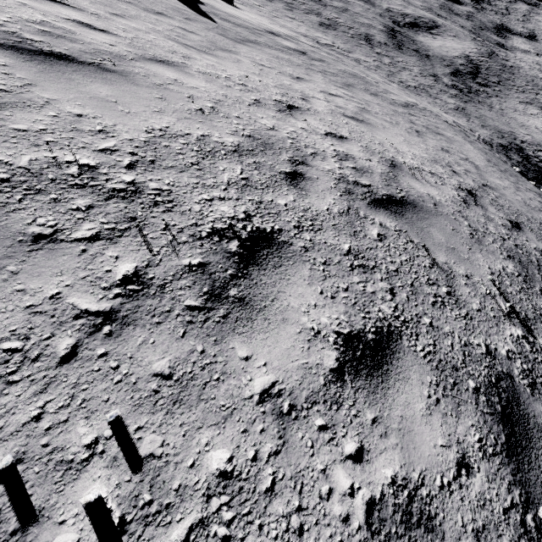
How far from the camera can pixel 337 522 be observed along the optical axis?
3.68 feet

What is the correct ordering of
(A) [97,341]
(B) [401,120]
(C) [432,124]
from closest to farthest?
(A) [97,341] < (B) [401,120] < (C) [432,124]

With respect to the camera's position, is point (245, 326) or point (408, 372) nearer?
point (245, 326)

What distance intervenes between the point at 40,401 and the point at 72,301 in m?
0.45

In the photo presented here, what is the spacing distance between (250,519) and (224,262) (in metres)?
1.28

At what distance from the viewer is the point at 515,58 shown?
7081 centimetres

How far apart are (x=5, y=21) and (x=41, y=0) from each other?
1850 millimetres

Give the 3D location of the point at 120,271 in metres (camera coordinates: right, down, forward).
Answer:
(-0.82, 0.00, 1.48)

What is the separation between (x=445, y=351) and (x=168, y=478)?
201 centimetres

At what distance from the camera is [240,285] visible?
5.63ft

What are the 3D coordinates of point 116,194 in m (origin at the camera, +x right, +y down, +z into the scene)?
(-1.06, -0.52, 1.85)

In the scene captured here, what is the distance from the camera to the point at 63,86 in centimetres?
251

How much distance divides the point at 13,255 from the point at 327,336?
174 centimetres

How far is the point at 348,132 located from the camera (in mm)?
5273

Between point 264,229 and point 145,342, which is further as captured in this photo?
point 264,229

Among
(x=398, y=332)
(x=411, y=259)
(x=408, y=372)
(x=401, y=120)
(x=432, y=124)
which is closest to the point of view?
(x=408, y=372)

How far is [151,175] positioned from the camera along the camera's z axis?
2117 mm

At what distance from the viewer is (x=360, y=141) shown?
5.10 m

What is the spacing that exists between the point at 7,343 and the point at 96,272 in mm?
463

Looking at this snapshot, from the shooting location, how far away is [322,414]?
139cm

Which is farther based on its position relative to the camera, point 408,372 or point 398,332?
point 398,332

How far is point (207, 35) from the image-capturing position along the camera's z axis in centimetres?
786

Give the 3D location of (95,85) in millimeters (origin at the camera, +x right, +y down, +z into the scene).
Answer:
(-1777, -1871, 2740)
